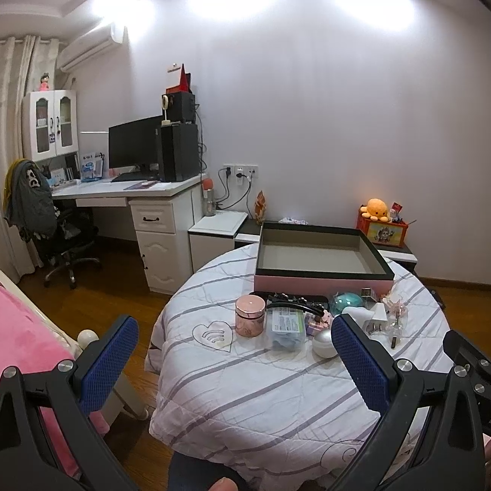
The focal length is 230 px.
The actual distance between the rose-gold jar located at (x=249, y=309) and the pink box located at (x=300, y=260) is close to 26.2 cm.
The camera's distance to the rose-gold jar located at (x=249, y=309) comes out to 33.5 cm.
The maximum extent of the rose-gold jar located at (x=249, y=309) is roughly 6.7 cm.
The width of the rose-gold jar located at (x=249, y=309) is 4.3 cm.
